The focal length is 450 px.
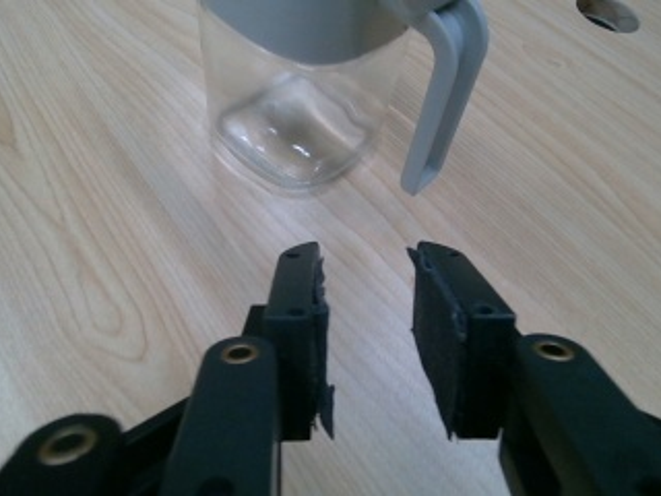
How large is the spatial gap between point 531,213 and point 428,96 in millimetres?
100

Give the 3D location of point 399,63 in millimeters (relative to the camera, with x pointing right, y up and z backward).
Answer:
(42, 112, -270)

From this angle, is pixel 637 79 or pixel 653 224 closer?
pixel 653 224

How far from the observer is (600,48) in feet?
1.027

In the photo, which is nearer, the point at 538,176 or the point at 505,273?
the point at 505,273

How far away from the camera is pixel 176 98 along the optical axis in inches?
8.97

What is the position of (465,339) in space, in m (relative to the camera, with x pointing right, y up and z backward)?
(0.022, -0.015, -0.073)

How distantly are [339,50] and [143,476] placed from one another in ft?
0.426

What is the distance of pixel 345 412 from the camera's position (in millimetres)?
159

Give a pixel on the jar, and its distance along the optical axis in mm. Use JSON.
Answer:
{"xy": [302, 98], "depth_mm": 242}

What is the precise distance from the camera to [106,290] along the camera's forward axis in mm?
169

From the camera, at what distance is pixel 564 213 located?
225 mm

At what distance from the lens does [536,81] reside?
0.281 metres

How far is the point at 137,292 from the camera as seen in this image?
0.559ft

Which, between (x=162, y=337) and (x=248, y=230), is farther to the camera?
(x=248, y=230)

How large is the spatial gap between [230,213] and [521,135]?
16.8cm

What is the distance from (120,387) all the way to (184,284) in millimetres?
43

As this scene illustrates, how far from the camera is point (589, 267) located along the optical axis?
8.25 inches
